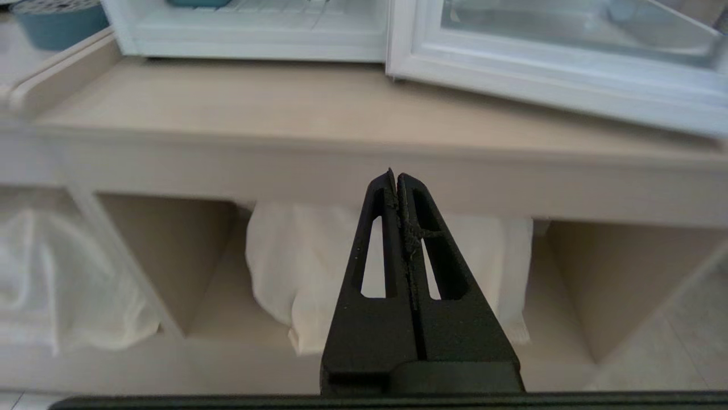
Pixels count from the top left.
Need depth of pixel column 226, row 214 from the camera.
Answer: The depth at pixel column 226, row 214 is 881 mm.
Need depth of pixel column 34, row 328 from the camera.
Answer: The depth at pixel column 34, row 328 is 726 mm.
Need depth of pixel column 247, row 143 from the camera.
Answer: The depth at pixel column 247, row 143 is 388 mm.
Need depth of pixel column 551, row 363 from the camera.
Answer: The depth at pixel column 551, row 363 is 713 mm.
